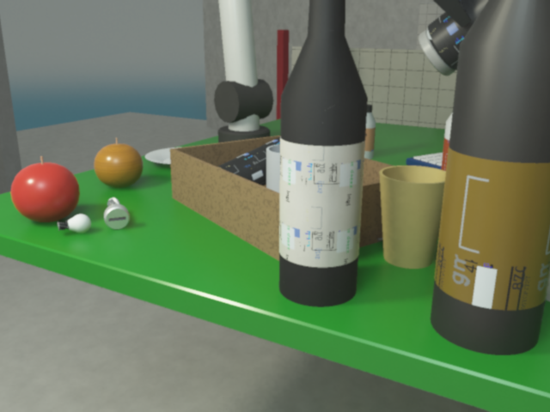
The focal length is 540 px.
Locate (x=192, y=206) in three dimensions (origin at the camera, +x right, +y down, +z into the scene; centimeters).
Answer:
(-11.5, 0.1, 75.7)

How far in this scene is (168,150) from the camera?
3.489 feet

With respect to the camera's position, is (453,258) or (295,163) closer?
(453,258)

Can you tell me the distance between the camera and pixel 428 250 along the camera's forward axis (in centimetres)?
57.1

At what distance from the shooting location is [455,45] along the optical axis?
2.423ft

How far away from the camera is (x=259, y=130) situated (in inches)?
45.95

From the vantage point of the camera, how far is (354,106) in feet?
1.462

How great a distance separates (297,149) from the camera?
0.458 metres

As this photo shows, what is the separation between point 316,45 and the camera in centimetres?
44.4

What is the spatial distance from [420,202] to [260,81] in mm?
698

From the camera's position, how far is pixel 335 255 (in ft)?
1.579

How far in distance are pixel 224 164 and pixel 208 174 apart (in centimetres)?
4.9

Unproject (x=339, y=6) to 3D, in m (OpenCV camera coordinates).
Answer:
(0.052, -0.162, 0.439)

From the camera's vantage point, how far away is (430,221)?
55.5 cm

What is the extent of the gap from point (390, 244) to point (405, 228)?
2.8 centimetres

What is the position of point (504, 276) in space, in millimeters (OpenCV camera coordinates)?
(171, 53, 402)

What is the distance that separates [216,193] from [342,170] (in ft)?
0.881

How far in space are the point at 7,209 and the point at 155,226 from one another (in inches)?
8.91

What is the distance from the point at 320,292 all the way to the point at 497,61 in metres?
0.243
